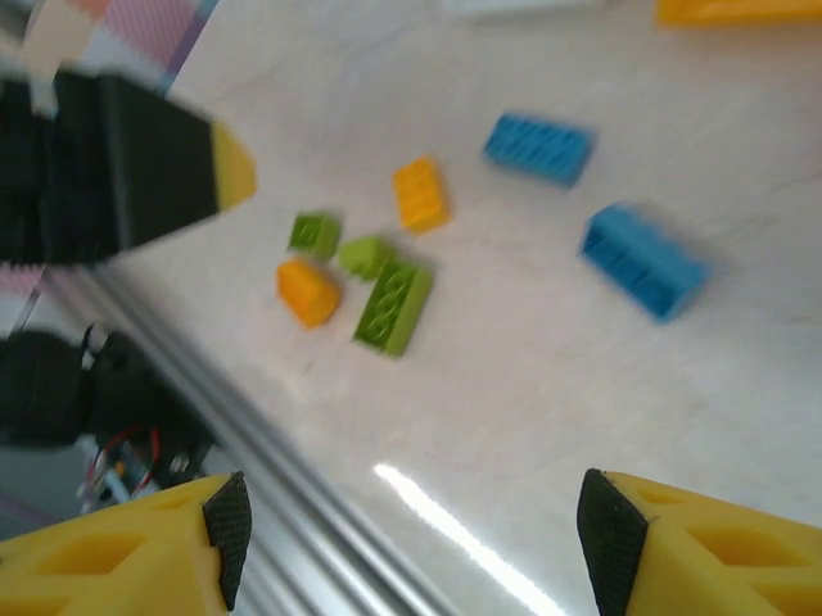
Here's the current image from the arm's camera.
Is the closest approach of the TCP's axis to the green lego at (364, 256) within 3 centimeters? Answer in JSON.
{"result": false}
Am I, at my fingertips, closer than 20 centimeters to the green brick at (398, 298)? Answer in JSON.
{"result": false}
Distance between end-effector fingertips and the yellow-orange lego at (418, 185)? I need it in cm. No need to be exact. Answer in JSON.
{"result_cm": 29}
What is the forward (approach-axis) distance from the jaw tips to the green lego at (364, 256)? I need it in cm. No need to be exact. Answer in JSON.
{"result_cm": 27}
